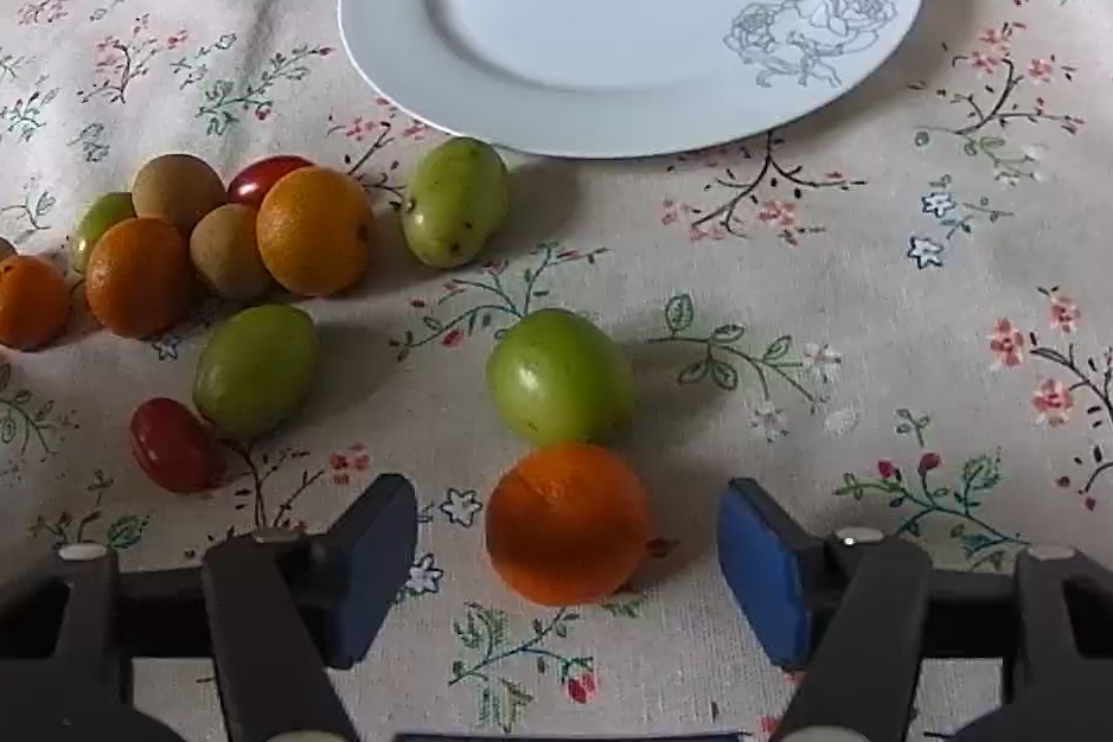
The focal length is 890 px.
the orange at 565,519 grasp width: 3.2 cm
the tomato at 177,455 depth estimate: 19.6 cm
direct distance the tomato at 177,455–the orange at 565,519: 10.0 cm
